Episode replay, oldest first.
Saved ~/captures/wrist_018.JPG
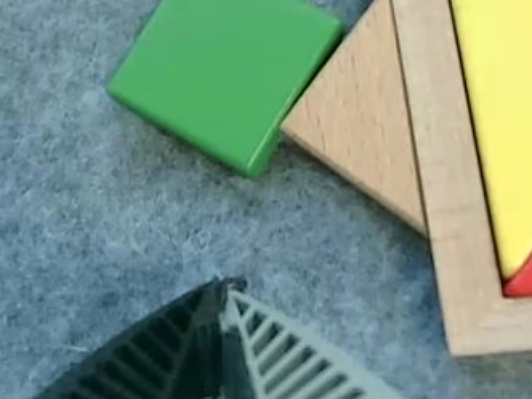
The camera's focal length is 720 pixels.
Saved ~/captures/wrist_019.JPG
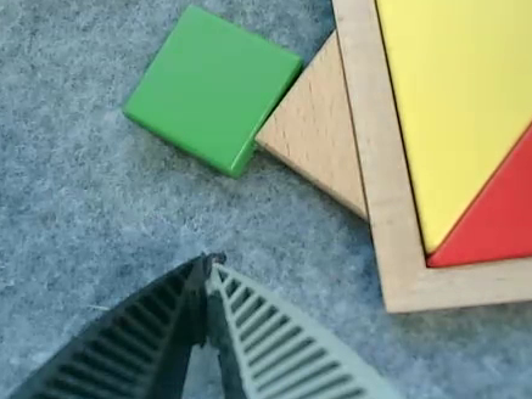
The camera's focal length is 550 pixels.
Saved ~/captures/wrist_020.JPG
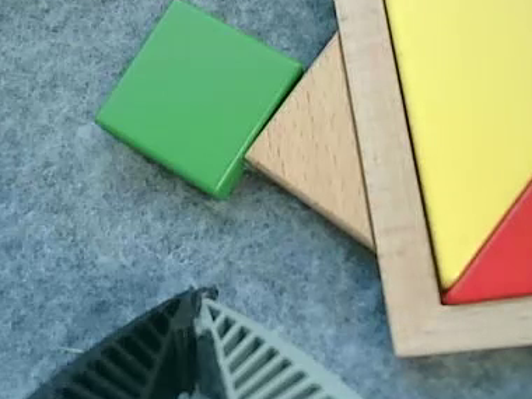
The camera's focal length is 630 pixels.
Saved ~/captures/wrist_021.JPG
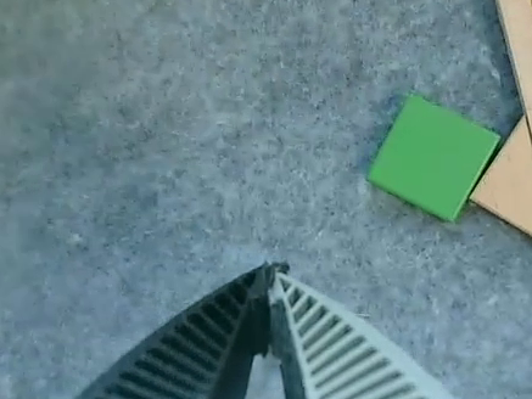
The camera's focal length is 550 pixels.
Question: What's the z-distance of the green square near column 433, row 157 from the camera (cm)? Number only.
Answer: 19.3

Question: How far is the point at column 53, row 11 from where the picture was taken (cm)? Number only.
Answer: 25.7

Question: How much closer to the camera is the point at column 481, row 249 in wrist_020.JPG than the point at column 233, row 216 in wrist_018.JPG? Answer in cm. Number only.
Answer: 2.4

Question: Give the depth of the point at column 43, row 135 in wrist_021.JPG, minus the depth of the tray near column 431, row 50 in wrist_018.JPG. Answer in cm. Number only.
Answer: 12.4

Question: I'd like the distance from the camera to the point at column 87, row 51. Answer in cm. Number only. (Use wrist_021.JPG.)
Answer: 25.2

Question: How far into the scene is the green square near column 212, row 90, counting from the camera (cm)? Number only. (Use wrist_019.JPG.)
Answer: 14.4

